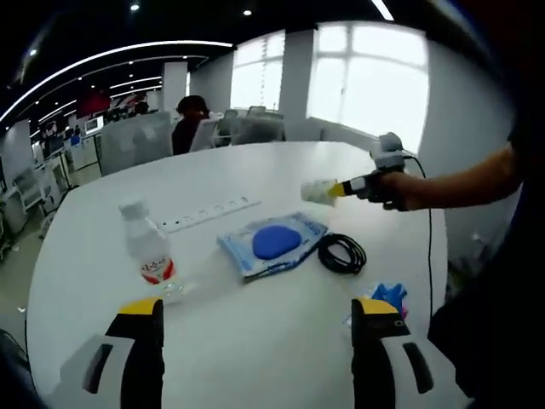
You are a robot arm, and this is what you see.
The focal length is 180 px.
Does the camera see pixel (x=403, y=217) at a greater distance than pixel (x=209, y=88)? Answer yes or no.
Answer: no
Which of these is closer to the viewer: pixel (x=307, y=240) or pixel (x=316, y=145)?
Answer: pixel (x=307, y=240)
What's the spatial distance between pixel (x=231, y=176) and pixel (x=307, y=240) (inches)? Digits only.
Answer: 15.3
